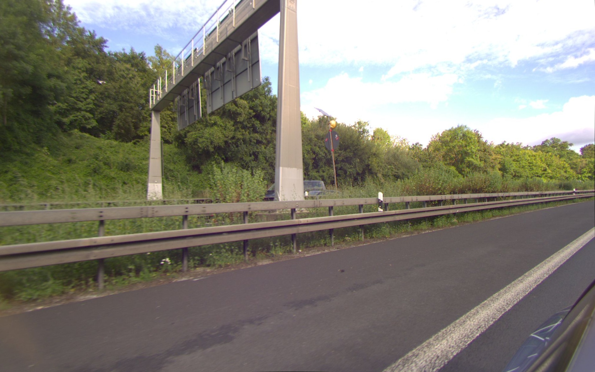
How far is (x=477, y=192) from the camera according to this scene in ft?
55.7

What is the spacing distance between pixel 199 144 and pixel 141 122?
18.1 m

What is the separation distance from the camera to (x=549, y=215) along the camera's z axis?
15158mm

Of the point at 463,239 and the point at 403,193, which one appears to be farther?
the point at 403,193

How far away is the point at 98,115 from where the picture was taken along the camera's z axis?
32458 millimetres

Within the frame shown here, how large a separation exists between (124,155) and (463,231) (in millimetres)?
24412

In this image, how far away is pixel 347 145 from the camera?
123 ft

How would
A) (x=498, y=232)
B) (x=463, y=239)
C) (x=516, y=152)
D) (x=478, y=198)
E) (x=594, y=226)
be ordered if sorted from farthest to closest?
(x=516, y=152), (x=478, y=198), (x=594, y=226), (x=498, y=232), (x=463, y=239)

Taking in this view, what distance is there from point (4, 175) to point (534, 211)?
31887 millimetres

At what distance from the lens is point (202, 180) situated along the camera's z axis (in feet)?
87.7

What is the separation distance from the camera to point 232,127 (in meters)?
26.9

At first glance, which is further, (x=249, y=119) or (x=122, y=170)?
(x=249, y=119)

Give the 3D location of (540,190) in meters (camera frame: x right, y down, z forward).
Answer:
(17.85, 0.55, 22.19)

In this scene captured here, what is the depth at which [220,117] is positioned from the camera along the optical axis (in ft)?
91.2

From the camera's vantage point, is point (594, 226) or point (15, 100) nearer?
point (594, 226)

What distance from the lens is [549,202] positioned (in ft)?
80.6

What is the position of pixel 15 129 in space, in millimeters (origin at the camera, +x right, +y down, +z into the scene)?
(-19180, -3535, 21236)

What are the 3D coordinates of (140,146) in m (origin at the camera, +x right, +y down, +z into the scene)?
(-16.77, -3.82, 33.73)

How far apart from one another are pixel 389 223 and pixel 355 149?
28260mm

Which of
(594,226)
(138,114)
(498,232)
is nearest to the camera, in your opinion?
(498,232)

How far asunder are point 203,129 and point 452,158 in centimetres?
5429

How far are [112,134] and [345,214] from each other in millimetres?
34795

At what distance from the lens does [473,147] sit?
58734 mm
